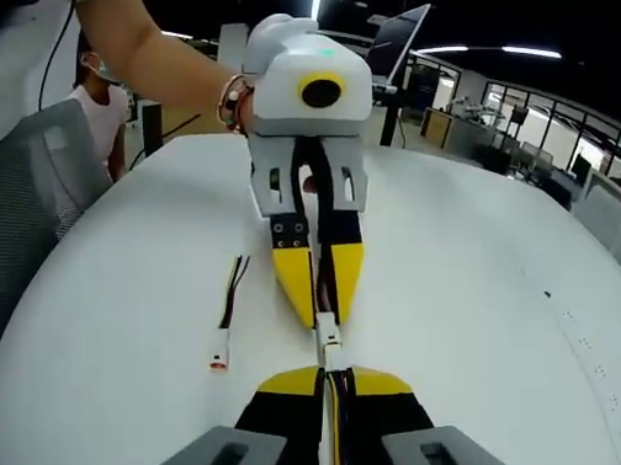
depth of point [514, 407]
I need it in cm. 10.8
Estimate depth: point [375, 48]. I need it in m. 0.635
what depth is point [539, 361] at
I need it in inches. 5.4
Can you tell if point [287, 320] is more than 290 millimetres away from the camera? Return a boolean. false
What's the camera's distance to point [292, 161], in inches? 6.7
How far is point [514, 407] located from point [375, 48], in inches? 34.3
